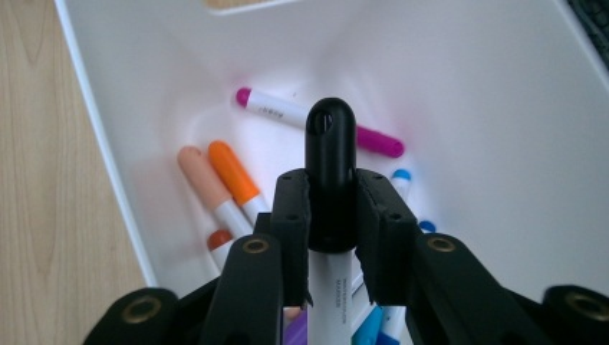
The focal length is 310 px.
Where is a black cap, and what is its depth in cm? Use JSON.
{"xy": [331, 163], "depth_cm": 9.8}
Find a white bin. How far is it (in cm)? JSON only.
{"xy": [503, 108], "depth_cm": 17.1}
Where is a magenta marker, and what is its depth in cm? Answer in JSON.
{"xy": [379, 143], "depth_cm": 24.4}
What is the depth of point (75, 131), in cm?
21.0
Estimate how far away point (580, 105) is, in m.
0.14
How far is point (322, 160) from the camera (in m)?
0.10
